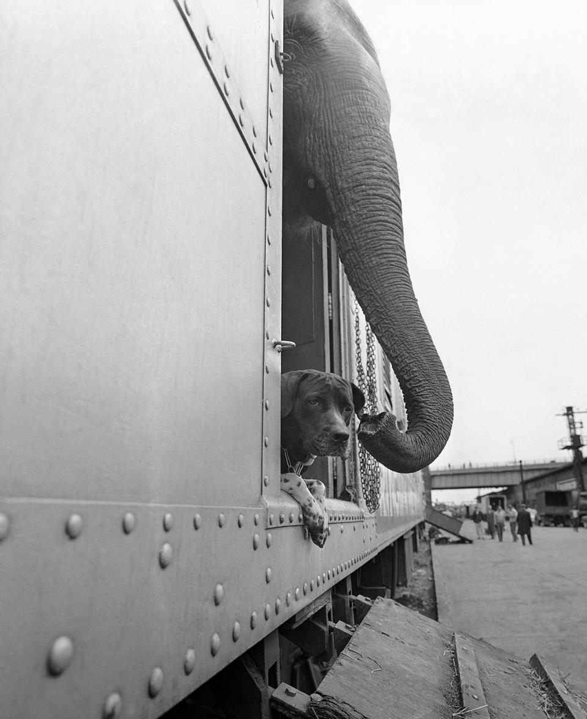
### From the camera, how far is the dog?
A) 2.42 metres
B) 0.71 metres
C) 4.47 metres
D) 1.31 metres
A) 2.42 metres

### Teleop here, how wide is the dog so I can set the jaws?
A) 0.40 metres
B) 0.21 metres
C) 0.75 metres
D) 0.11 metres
B) 0.21 metres

